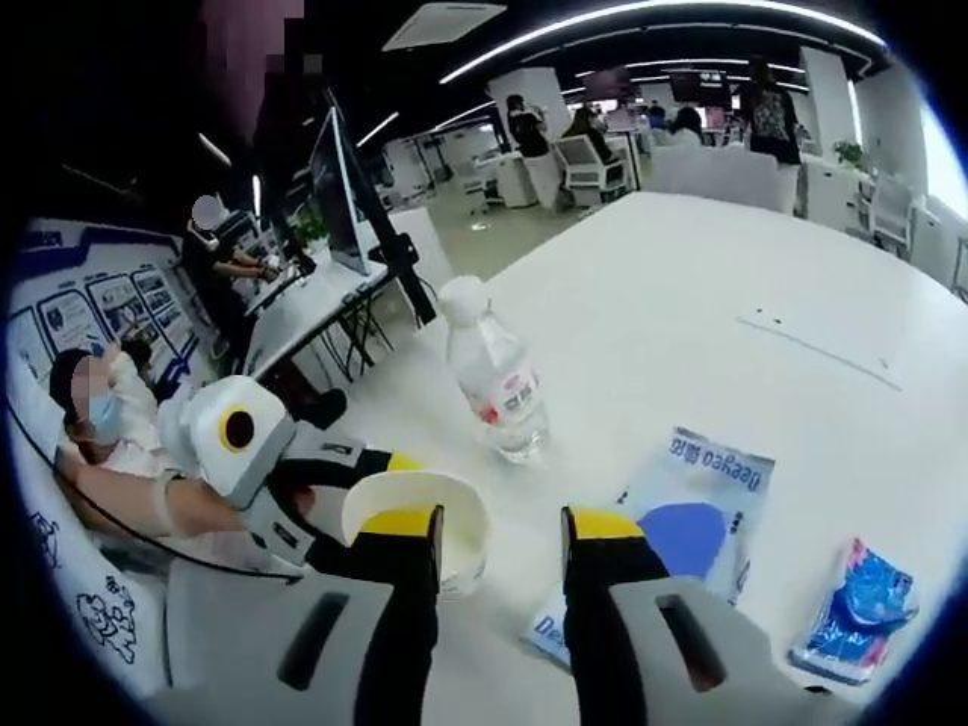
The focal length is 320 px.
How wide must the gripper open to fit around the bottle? 5.4 cm
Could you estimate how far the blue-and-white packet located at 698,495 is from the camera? 20.1 cm
